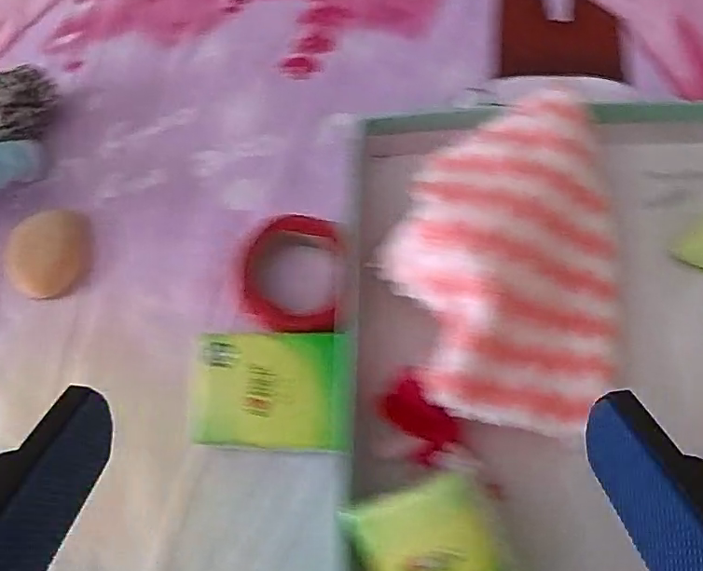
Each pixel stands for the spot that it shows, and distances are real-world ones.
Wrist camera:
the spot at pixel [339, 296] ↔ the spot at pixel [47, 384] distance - 0.16 m
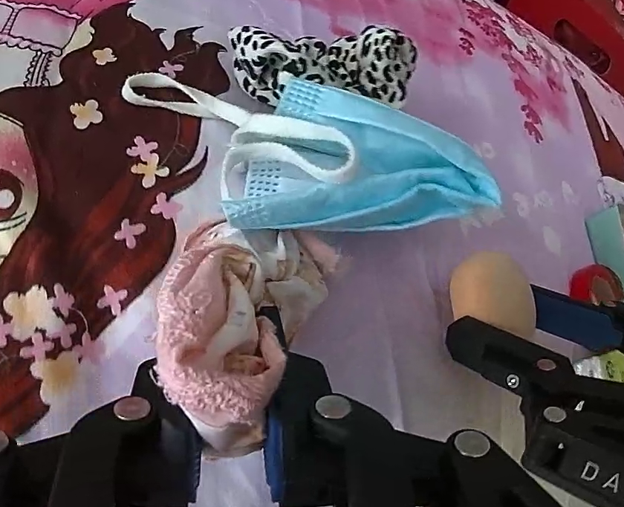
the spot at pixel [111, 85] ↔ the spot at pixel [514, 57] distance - 0.32 m
